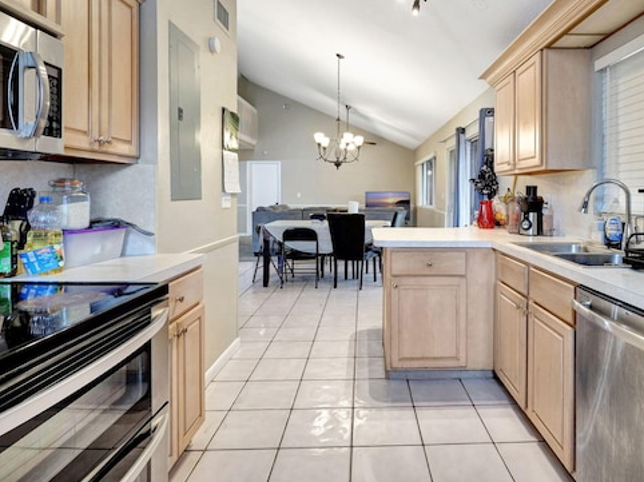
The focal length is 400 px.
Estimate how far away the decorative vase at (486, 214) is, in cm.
310.2
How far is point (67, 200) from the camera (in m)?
1.646
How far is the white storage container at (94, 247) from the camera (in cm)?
167.9
